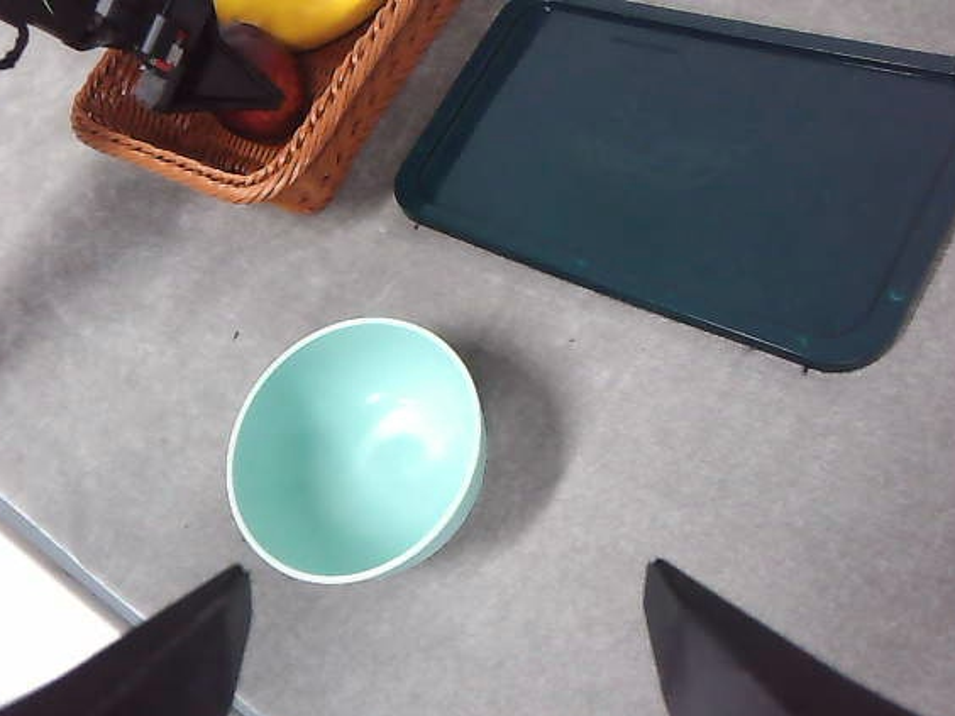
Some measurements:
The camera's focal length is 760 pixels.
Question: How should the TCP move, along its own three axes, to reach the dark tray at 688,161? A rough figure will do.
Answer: Right: 12 cm, up: 5 cm, forward: 29 cm

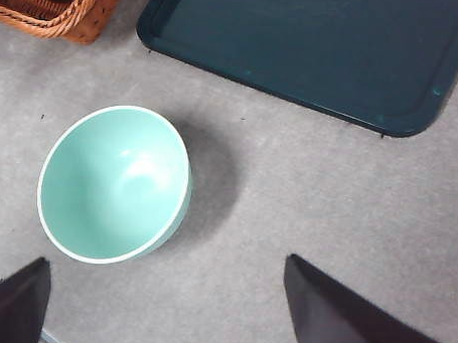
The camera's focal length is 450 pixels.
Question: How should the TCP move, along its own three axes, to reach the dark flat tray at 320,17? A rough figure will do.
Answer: Right: 13 cm, up: 5 cm, forward: 29 cm

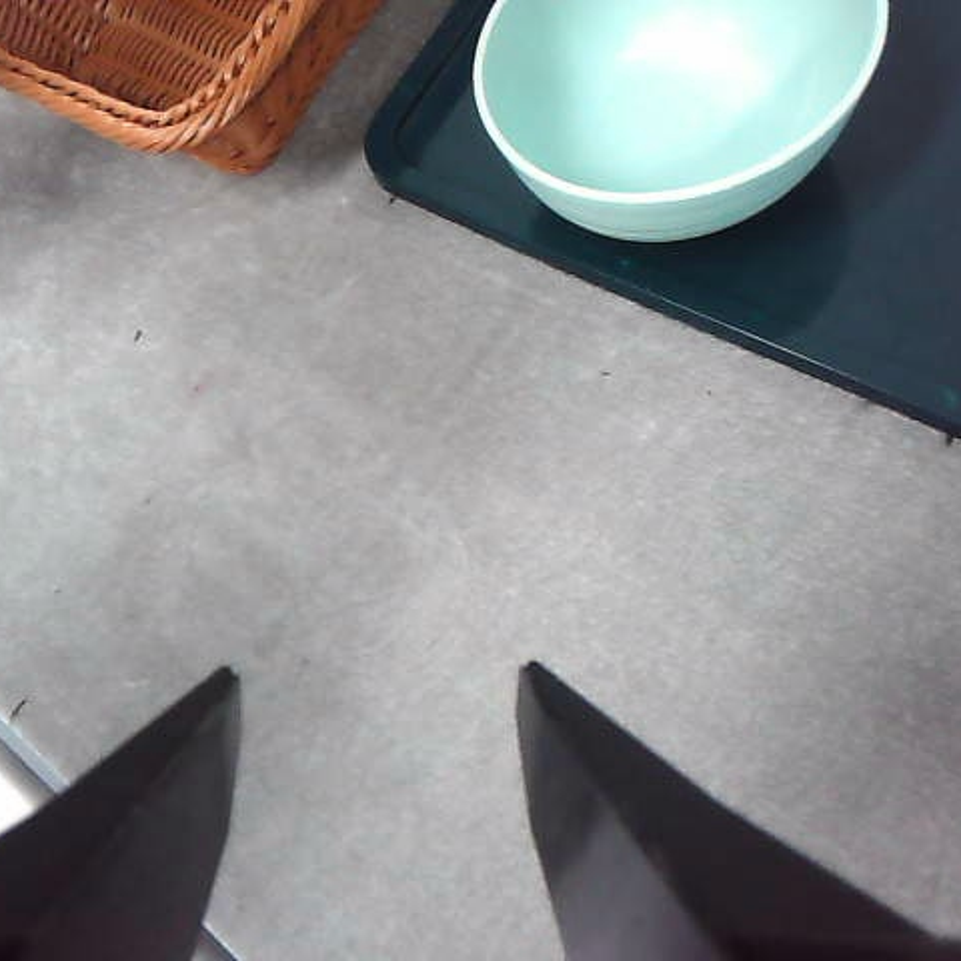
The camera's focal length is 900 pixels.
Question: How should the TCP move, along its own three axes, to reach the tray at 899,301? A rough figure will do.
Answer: Right: 16 cm, up: 2 cm, forward: 18 cm

